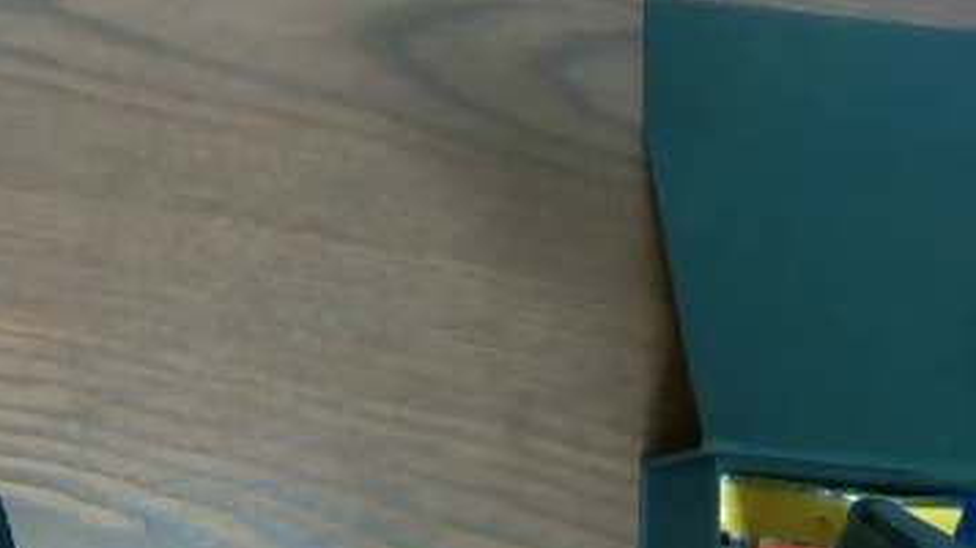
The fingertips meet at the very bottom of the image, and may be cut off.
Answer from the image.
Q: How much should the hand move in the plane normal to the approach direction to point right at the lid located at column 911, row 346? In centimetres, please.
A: 20.5 right, 13.3 down
